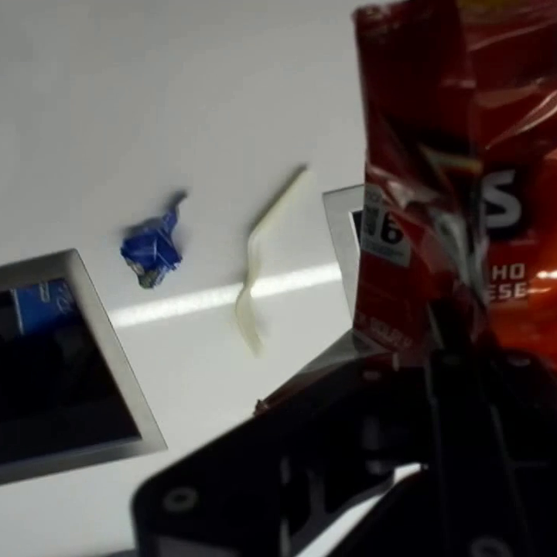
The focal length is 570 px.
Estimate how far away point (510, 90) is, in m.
0.142
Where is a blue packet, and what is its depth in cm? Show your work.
Location: (151, 254)
Edges: (144, 223), (174, 270)
Span in pixels = √((174 - 144)² + (270 - 223)²) = 56 px
True span ≈ 3.8 cm
Depth = focal length · true span / span in pixels = 570 · 3.8 / 56 = 38.7 cm
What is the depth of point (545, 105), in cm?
14.3
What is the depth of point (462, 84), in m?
0.135
